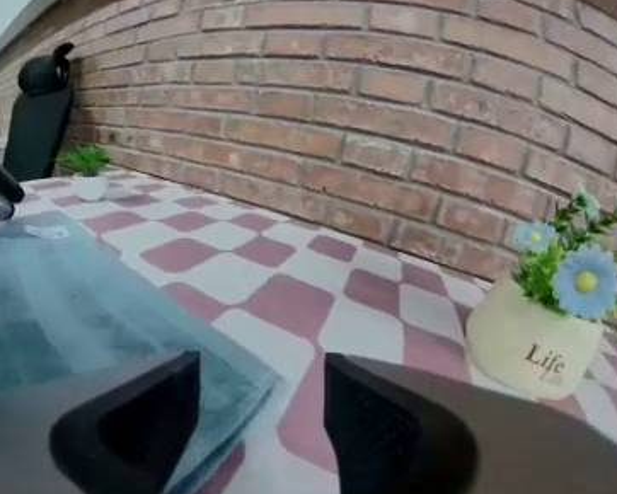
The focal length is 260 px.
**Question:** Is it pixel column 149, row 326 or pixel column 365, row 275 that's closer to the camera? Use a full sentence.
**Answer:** Of pixel column 149, row 326 and pixel column 365, row 275, the camera is closer to pixel column 149, row 326.

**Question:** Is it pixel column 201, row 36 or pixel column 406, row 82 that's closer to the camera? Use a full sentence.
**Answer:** Of pixel column 201, row 36 and pixel column 406, row 82, the camera is closer to pixel column 406, row 82.

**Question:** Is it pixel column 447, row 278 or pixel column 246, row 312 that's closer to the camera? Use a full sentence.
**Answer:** Of pixel column 447, row 278 and pixel column 246, row 312, the camera is closer to pixel column 246, row 312.

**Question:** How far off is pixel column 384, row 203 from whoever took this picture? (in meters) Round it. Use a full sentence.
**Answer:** From the lens, pixel column 384, row 203 is about 0.45 m away.

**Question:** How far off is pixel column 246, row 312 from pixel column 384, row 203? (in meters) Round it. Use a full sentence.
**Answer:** The distance from pixel column 384, row 203 to pixel column 246, row 312 is 0.33 m.

